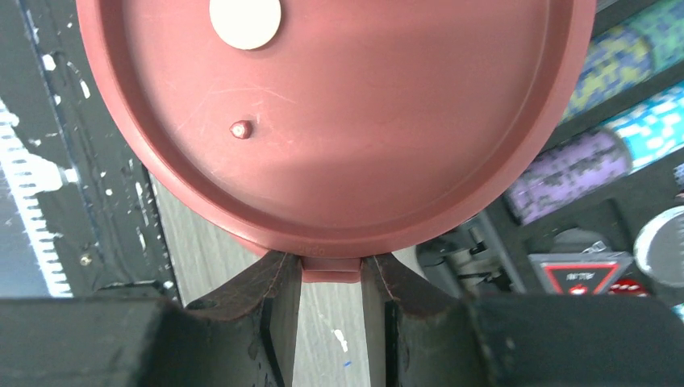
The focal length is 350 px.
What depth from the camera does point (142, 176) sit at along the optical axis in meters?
0.308

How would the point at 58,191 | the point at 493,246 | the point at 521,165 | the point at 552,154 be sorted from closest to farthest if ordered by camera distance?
the point at 521,165 → the point at 552,154 → the point at 493,246 → the point at 58,191

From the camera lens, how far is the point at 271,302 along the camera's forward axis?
0.074 m

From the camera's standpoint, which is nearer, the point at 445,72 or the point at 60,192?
the point at 445,72

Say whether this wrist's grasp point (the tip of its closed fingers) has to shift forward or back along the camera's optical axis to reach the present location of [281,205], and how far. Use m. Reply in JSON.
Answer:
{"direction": "back", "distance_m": 0.030}

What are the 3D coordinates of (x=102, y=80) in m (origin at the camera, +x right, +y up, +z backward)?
(-0.072, 0.036, -0.105)

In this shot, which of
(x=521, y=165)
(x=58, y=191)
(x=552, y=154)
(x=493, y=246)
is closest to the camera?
(x=521, y=165)

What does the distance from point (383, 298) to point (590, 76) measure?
211 mm

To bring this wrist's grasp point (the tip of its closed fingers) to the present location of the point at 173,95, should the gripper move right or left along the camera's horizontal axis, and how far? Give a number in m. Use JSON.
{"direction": "left", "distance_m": 0.051}

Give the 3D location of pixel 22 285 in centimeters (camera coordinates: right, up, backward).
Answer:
(-31.2, -8.7, -34.2)

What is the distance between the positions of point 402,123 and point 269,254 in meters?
0.061

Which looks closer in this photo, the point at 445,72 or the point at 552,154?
the point at 445,72

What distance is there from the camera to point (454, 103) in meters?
0.113

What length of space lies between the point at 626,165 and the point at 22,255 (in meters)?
0.504

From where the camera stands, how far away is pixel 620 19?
209 millimetres

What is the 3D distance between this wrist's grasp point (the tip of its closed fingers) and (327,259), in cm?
2.5

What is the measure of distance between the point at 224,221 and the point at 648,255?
28.6cm

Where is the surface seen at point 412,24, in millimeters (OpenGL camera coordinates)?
(24, 55, -110)

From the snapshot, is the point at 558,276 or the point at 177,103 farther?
the point at 558,276

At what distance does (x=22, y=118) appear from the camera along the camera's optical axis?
29.5 centimetres

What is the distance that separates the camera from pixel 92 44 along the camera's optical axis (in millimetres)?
103

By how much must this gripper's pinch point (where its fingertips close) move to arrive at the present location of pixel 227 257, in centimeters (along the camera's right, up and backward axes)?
(-10.1, -3.8, -17.7)

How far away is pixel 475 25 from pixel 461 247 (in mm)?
191

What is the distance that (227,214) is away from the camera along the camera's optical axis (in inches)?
4.40

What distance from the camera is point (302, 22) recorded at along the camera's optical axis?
110mm

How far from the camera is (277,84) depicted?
0.113 meters
